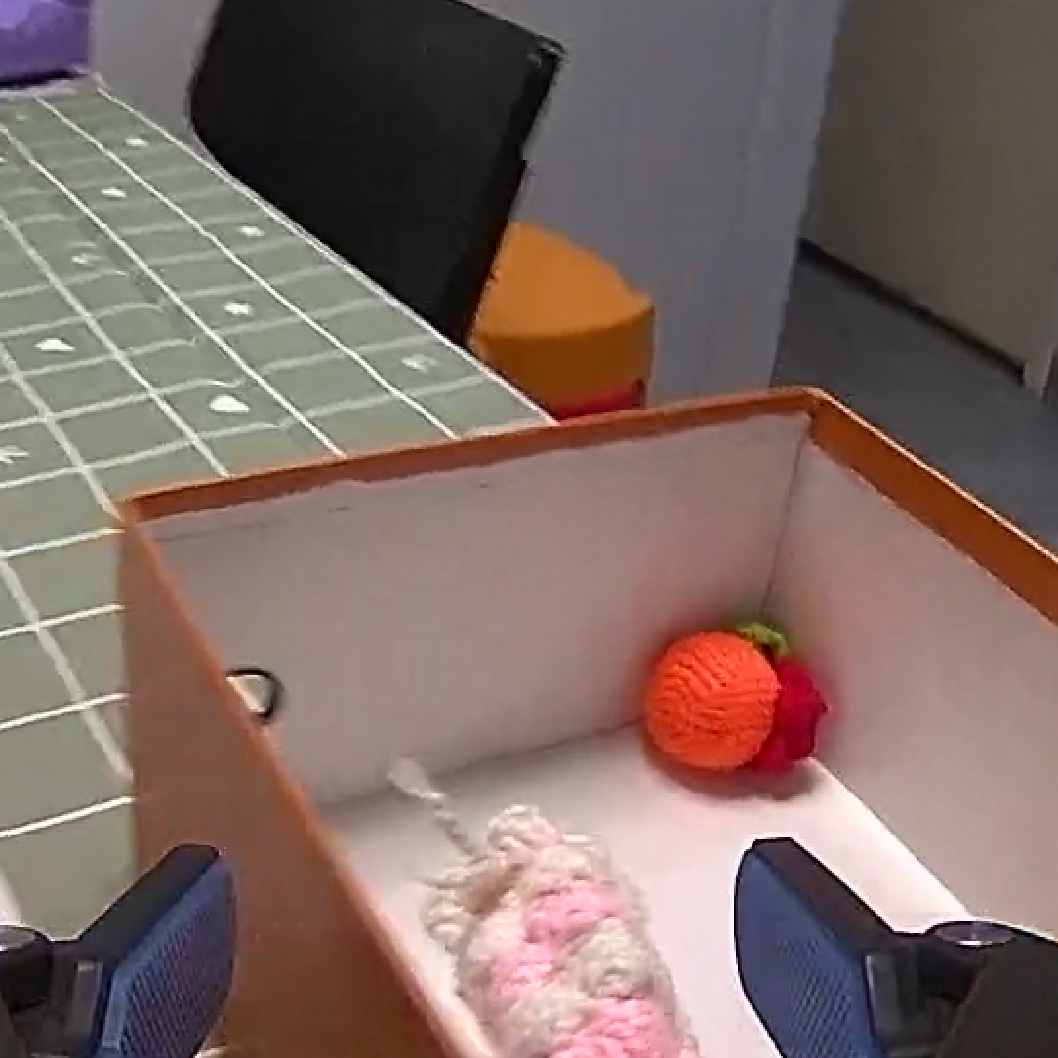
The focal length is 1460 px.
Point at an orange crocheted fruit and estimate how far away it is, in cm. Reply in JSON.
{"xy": [709, 707], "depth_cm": 42.5}
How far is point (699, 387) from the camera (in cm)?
175.5
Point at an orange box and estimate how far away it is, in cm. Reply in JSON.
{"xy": [459, 610], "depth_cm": 39.7}
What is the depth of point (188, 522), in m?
0.336
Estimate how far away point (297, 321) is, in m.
0.694
